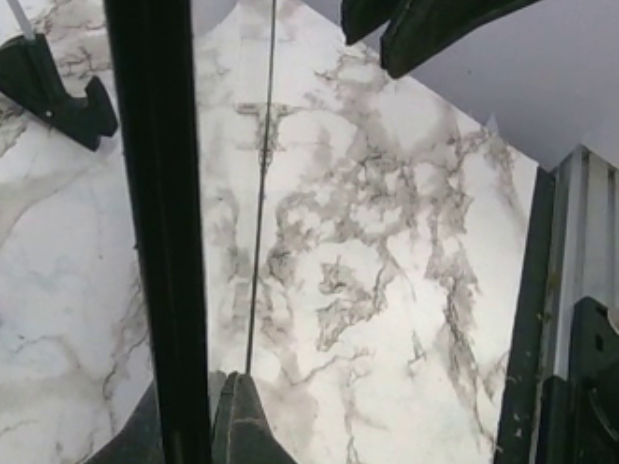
Query: Is the camera more than 0.6 m away from point [374, 367]?
Result: no
Query: How far does point [541, 36] sit from point [141, 27]?
Result: 0.649 m
Query: Looking at this photo, what's the depth of point [303, 436]?
Result: 0.349 m
